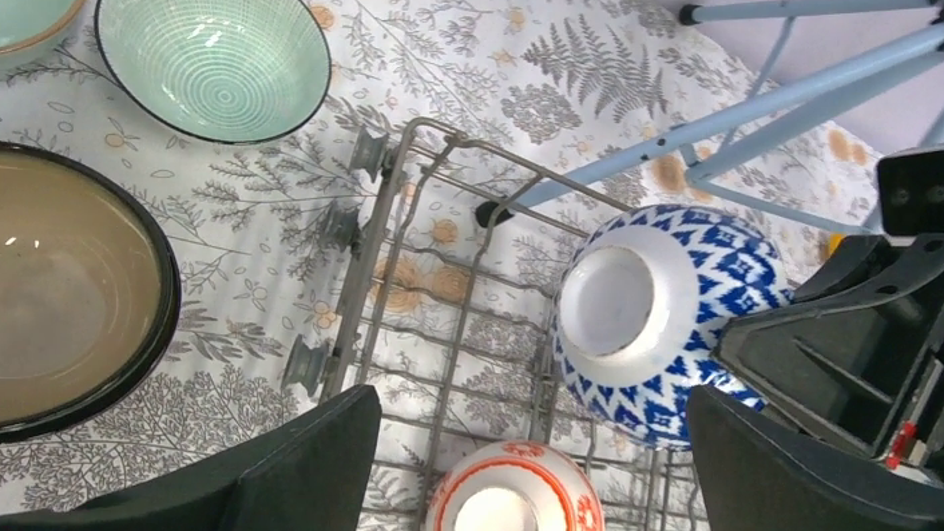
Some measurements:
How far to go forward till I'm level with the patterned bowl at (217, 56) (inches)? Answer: 10.3 inches
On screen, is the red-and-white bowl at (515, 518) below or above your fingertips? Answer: below
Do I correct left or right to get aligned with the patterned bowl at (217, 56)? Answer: left
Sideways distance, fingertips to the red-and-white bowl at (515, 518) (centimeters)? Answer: left 1.4 centimeters
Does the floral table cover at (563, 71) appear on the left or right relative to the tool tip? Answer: right
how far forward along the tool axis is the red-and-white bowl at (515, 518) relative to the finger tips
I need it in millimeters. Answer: 36 millimeters
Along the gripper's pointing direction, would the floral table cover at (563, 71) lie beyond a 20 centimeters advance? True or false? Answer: true
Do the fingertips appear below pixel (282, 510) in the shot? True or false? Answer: false
